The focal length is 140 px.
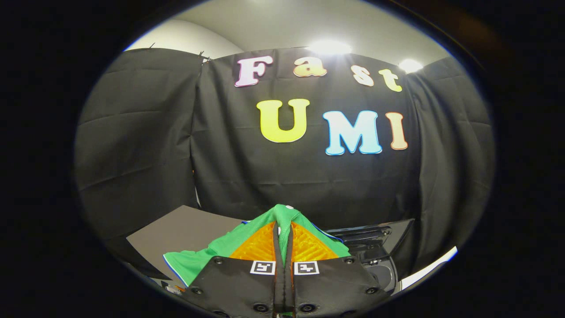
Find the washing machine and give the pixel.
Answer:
(374,251)

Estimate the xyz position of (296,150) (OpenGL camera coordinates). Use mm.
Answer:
(64, 99, -847)

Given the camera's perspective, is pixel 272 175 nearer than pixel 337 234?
No

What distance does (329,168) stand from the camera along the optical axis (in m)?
0.823

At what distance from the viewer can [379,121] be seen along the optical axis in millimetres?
738

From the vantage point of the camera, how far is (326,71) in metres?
0.773

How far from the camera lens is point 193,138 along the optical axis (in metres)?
0.760

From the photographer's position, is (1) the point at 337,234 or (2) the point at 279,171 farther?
(2) the point at 279,171

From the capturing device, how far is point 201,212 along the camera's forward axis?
1.234ft

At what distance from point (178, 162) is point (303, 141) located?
2.516ft

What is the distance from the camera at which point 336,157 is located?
813 millimetres

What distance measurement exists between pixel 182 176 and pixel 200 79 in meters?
0.780

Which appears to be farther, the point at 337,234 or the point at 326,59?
the point at 326,59

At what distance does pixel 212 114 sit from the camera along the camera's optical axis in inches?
31.08

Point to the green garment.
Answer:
(207, 259)

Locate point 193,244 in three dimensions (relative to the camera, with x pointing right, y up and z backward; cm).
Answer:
(-21.3, -21.1, -23.1)

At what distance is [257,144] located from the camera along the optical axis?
0.858 metres

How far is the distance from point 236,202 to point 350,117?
37.46 inches

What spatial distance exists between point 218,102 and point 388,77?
129.4 centimetres
